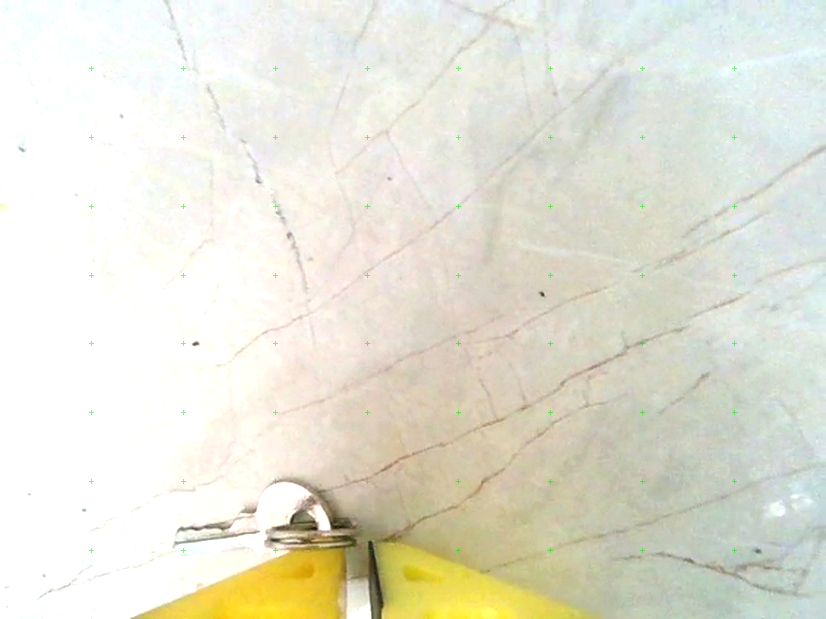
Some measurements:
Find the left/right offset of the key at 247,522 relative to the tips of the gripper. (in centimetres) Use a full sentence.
Measured left/right from the fingertips, the key at 247,522 sits 2.0 centimeters to the left.
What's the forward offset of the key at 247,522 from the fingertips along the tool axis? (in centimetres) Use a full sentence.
Moving straight along its axis, the tool tip reaches the level of the key at 247,522 after 1.0 centimeters.
